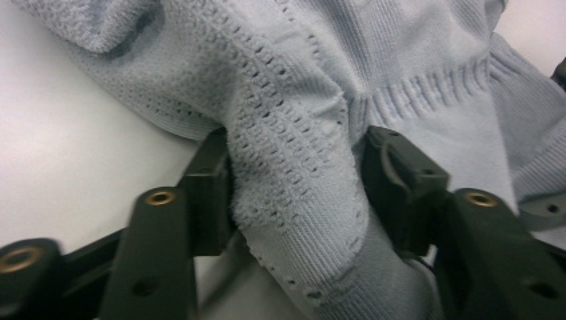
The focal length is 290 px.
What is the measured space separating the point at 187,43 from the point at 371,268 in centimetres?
8.5

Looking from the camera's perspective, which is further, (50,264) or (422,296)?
(422,296)

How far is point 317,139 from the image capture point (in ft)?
0.273

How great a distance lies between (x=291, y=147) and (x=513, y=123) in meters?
0.118

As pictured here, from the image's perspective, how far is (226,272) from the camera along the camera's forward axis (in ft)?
0.285

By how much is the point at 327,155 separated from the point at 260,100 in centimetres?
2.5

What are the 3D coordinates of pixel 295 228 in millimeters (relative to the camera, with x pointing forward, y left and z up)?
(79, -3, -19)

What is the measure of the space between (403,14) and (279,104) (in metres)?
0.072

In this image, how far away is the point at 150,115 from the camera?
0.095 meters

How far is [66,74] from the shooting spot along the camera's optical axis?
0.351ft

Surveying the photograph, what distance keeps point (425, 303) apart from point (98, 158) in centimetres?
11.4

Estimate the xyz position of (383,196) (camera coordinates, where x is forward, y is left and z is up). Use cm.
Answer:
(8.6, -3.0, -1.1)

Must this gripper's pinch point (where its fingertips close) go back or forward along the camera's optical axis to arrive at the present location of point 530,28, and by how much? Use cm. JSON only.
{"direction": "forward", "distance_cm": 13.4}

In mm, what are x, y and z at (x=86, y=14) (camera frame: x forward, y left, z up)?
(94, 64, 48)

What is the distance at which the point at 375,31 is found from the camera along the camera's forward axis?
0.349 feet

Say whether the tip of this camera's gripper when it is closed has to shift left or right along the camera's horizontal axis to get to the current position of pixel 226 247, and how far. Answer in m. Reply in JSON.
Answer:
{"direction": "left", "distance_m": 0.021}

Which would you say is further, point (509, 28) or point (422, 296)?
point (509, 28)

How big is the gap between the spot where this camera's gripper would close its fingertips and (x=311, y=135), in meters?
0.025

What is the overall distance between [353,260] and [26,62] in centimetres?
13.4

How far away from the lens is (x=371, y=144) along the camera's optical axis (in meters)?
0.097

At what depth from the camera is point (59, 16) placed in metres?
0.095

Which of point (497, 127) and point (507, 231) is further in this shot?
point (497, 127)

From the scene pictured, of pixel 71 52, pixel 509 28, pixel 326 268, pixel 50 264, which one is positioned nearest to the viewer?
pixel 50 264

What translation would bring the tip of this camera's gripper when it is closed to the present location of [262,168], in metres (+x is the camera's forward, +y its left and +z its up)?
(-0.025, 0.011, -0.007)

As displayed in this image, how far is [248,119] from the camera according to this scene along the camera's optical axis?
0.272 ft

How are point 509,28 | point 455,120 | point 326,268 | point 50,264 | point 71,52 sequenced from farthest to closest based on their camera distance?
point 509,28
point 455,120
point 71,52
point 326,268
point 50,264

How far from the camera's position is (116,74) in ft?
0.307
